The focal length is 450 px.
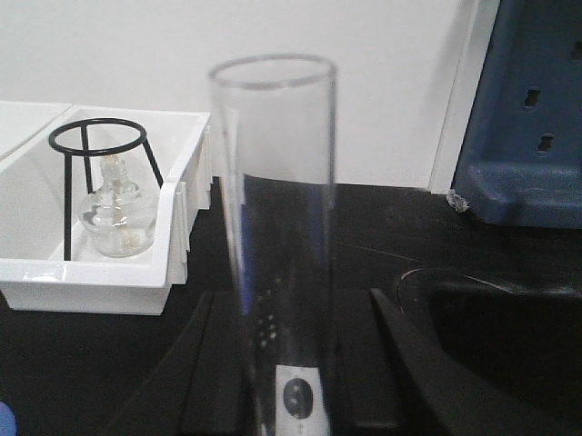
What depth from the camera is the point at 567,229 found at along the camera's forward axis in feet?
1.766

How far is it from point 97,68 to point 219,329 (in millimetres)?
541

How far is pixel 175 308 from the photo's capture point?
0.398 metres

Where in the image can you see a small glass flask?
(114, 219)

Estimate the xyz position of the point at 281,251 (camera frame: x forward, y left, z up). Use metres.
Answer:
(0.084, 0.002, -0.009)

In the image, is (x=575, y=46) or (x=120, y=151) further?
(x=575, y=46)

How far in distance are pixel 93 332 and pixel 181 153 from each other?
16.9 centimetres

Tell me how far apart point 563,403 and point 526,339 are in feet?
0.224

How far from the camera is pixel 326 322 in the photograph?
0.088 metres

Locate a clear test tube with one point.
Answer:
[277, 201]

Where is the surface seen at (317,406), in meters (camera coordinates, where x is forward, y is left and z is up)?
(0.088, -0.005, -0.039)

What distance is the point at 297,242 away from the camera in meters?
0.084

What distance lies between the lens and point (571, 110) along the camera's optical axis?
53.1 cm

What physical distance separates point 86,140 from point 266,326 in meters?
0.406

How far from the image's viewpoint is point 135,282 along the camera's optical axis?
13.48 inches

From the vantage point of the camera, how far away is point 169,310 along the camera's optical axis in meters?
0.396

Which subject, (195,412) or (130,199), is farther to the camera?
(130,199)

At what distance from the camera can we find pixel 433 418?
6.6 cm
